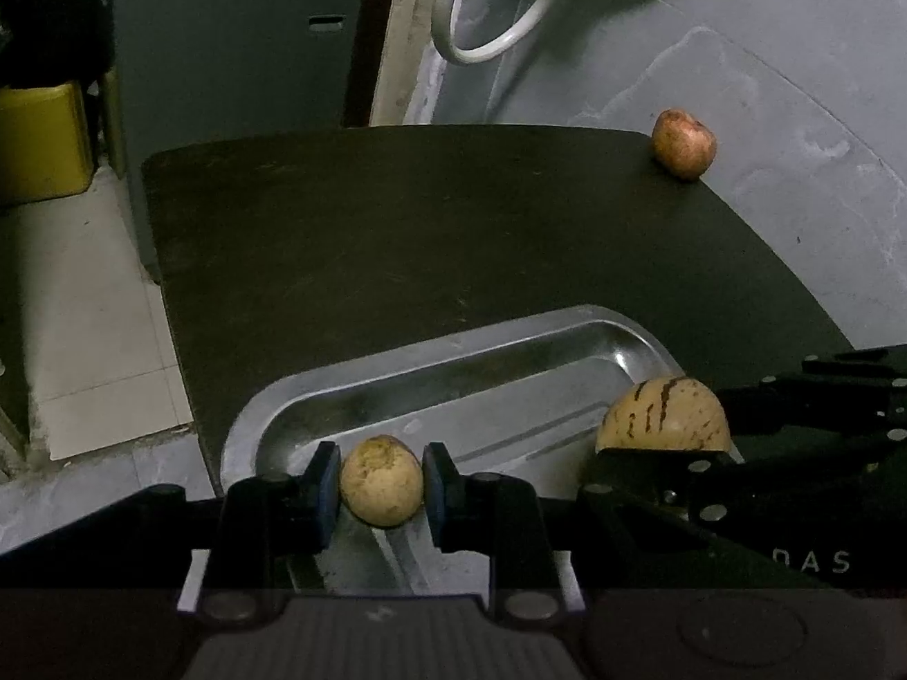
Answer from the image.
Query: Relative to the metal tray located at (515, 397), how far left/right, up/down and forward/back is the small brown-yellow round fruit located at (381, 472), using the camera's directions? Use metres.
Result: left: 0.06, then down: 0.01, then back: 0.07
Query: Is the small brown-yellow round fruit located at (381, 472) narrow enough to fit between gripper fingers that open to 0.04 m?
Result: Yes.
